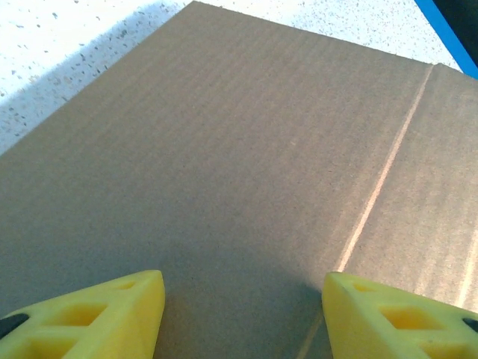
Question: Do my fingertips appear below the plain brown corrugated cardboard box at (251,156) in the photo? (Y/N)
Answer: Y

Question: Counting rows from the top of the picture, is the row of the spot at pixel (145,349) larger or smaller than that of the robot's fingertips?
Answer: larger

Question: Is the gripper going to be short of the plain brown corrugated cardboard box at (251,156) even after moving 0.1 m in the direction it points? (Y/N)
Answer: N

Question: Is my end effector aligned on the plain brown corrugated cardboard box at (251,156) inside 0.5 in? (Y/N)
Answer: N

